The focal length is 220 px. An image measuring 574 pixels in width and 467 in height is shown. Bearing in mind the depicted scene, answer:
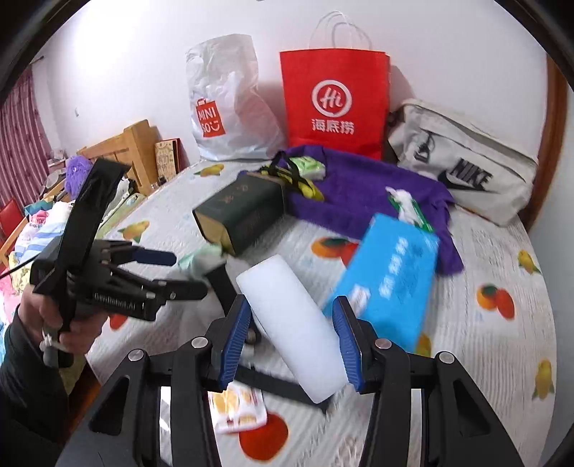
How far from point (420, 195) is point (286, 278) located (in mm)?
367

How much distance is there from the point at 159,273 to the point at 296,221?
227 mm

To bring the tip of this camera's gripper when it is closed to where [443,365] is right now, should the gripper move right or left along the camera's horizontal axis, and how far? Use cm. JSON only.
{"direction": "right", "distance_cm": 5.3}

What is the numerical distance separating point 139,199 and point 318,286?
3.534 feet

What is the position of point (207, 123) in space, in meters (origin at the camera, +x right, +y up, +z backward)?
(-0.204, 0.292, -0.452)

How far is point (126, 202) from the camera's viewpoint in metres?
0.948

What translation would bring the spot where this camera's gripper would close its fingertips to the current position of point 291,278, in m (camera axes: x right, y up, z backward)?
(-0.002, 0.018, 0.011)

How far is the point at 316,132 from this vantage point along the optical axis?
464 mm

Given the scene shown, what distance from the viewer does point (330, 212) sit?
311mm

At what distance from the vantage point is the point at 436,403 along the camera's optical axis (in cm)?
4.5

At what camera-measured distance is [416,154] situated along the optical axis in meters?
0.368

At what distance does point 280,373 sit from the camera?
0.611 feet

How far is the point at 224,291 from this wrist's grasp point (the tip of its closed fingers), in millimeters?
115

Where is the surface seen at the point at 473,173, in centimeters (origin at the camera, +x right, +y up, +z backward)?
(35.0, 13.6, -30.2)

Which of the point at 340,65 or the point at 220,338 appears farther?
the point at 340,65

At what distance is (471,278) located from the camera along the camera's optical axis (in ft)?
0.783

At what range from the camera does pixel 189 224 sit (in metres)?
0.365

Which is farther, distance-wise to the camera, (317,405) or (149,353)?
(149,353)

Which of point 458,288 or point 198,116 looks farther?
point 198,116

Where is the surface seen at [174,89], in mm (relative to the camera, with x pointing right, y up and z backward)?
(-458, 603, -617)

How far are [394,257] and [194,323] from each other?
0.231 m

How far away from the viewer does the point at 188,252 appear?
1.037ft

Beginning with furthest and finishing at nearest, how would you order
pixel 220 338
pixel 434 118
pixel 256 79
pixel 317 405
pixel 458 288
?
1. pixel 256 79
2. pixel 434 118
3. pixel 458 288
4. pixel 317 405
5. pixel 220 338

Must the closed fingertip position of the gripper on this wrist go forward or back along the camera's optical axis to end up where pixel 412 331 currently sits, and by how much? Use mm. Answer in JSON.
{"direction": "forward", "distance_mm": 23}

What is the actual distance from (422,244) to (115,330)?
403 mm

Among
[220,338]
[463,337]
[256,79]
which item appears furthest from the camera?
[256,79]

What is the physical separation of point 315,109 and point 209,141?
27.5 centimetres
